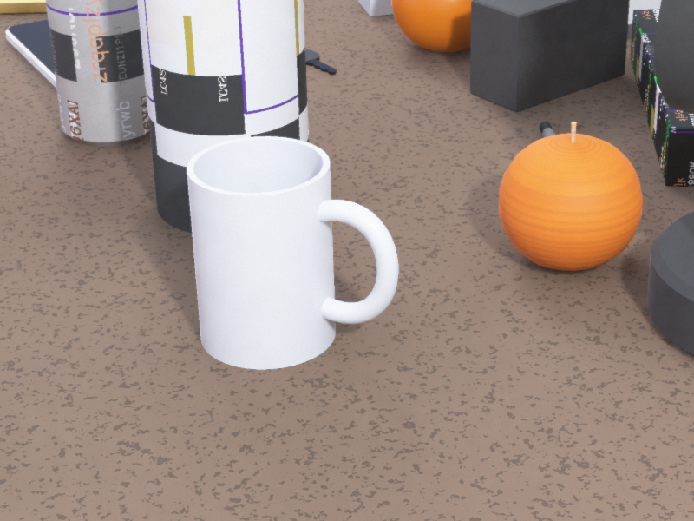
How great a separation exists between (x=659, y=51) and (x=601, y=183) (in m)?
0.09

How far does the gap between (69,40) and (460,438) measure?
391 millimetres

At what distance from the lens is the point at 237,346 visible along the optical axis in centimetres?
69.6

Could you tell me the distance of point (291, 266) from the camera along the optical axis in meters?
0.68

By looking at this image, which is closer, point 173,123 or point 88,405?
point 88,405

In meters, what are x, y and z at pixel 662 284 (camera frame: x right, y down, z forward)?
(0.147, 0.011, 0.703)

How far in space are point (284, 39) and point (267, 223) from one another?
15.6 cm

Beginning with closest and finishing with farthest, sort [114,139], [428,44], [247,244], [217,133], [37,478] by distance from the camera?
[37,478] < [247,244] < [217,133] < [114,139] < [428,44]

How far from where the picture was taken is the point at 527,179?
0.75 m

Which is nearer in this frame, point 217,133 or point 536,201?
point 536,201

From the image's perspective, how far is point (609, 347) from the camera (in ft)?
2.32

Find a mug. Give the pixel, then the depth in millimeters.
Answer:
(274,252), 671 millimeters

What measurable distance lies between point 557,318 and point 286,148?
0.16m

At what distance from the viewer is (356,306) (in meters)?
0.69

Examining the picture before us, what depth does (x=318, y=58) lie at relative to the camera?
1056 millimetres

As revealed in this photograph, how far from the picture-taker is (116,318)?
0.74 metres

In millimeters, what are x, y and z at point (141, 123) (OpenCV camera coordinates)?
(-127, -84, 929)

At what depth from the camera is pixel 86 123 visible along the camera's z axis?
0.92 metres
